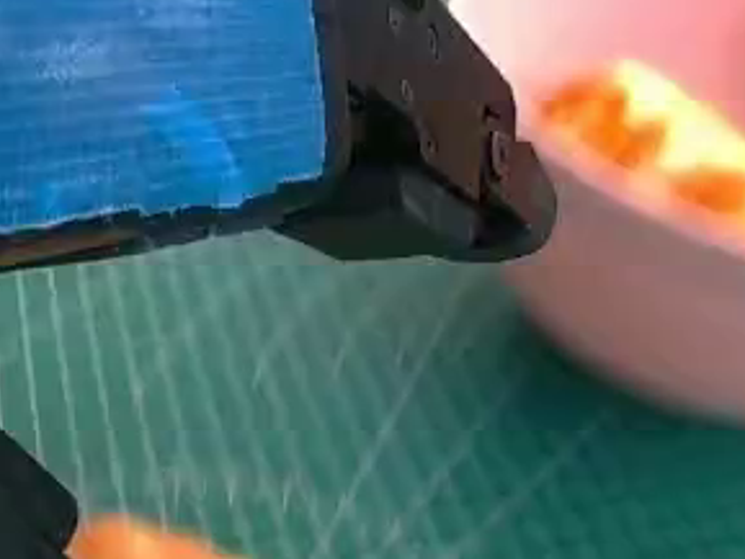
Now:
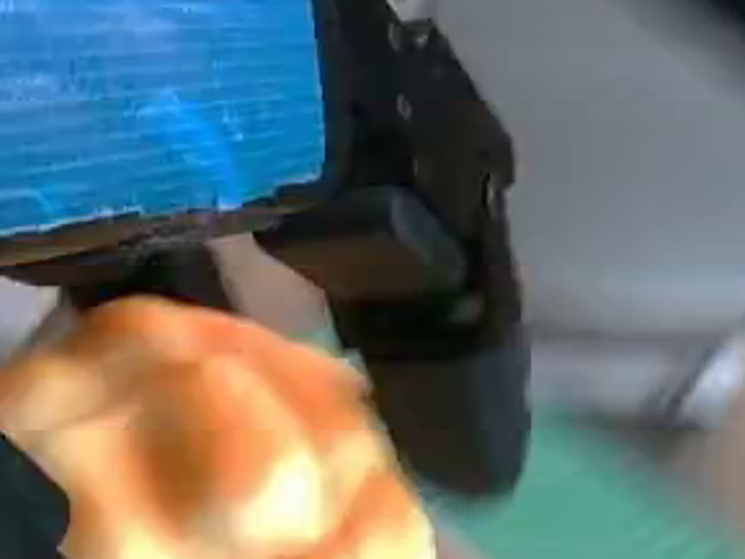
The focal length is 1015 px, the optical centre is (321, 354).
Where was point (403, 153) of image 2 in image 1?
on the gripper
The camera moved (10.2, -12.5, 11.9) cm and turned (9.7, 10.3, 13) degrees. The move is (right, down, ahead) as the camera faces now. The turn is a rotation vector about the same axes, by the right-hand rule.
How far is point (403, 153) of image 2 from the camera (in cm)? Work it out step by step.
Match in image 1: it moves with the camera, so can't triangulate
Depth ~ 11.1 cm
